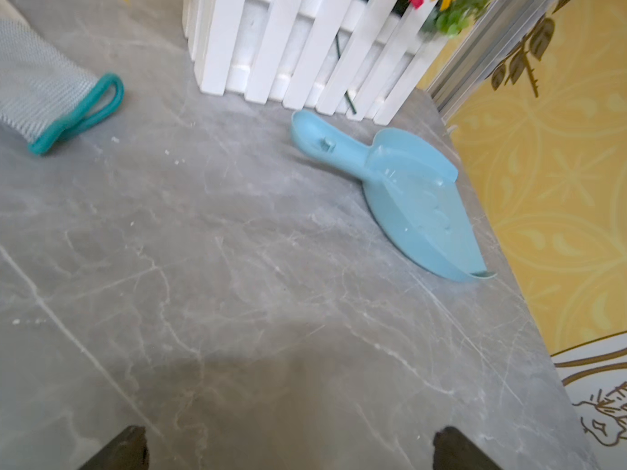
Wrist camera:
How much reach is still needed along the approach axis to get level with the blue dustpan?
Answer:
around 23.6 centimetres
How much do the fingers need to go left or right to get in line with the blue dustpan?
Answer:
11.6 centimetres to the right
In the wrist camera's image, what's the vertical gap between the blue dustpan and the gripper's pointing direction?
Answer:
3.2 centimetres up
